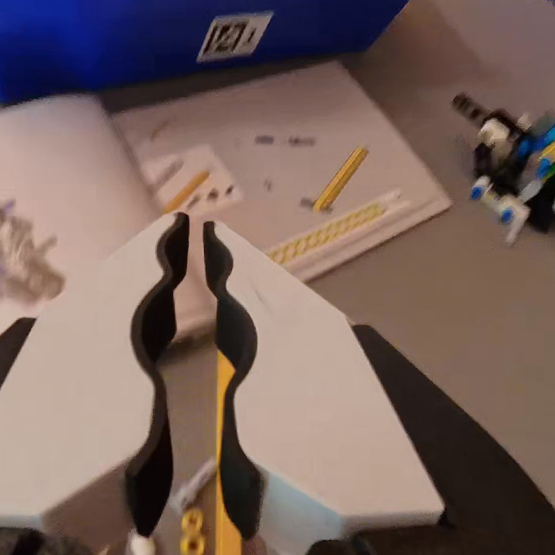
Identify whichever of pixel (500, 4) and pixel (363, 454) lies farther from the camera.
pixel (500, 4)
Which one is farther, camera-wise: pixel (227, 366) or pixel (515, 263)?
pixel (515, 263)
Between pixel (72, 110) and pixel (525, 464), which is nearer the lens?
pixel (72, 110)
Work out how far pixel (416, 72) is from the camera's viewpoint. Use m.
0.403 meters
